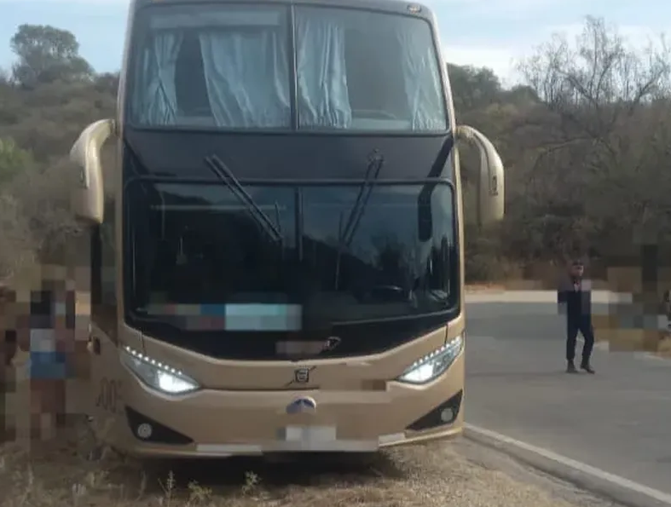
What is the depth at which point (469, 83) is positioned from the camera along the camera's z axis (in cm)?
7256

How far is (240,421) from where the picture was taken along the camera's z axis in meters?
8.66

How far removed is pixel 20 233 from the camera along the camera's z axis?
21.4 meters

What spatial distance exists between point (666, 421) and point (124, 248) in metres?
6.73

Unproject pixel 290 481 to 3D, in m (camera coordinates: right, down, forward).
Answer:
(-0.33, 1.68, 9.25)

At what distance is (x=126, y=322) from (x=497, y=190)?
2835 mm

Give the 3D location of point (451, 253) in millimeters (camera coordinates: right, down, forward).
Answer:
(850, -1, 9178)

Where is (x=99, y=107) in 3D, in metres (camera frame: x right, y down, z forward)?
(-8.25, -5.10, 45.21)

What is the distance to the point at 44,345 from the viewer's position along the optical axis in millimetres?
9975

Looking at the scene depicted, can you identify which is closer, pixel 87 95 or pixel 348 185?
pixel 348 185

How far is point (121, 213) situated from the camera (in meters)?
8.90

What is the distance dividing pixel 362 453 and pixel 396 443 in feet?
2.54

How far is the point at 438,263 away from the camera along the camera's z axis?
9.12 m

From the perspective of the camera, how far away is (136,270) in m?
8.80

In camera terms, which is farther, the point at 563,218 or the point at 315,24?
the point at 563,218

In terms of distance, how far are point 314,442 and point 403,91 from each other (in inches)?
106

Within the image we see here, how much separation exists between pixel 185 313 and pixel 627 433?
541 cm

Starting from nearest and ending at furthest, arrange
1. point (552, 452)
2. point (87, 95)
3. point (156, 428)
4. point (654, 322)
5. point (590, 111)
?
point (156, 428), point (552, 452), point (654, 322), point (590, 111), point (87, 95)

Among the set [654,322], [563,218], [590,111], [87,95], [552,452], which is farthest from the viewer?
[87,95]

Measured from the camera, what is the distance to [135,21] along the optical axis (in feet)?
30.9

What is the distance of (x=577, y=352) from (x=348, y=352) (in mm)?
14637

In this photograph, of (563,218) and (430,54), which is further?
(563,218)

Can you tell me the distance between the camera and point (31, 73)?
6560cm
